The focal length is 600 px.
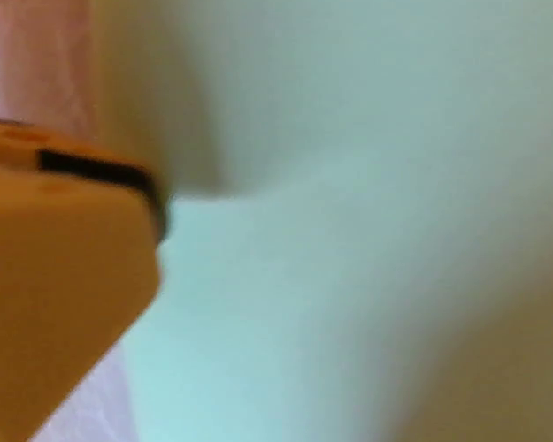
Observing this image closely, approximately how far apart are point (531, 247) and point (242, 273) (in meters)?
0.049

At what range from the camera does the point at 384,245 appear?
0.079 m

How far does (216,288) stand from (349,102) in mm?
43

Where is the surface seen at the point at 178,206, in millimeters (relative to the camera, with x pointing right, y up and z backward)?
(-18, 3, -109)

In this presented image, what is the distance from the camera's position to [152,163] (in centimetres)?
11.3

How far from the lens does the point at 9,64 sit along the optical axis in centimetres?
16.3

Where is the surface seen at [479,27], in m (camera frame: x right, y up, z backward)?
(0.023, 0.023, -0.065)

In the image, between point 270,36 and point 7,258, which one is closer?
point 7,258

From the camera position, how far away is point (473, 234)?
0.069 meters

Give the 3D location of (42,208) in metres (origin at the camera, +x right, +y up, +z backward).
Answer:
(-0.030, 0.002, -0.071)

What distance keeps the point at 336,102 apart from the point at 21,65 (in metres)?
0.116

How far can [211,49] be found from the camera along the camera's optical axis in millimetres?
97

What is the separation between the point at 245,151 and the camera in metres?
0.094

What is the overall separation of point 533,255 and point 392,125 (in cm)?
2.4

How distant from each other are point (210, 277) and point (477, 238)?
5.1 cm

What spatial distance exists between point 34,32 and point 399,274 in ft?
0.410

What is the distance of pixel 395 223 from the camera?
0.077 metres

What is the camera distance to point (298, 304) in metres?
0.091

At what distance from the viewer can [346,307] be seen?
8.4 centimetres
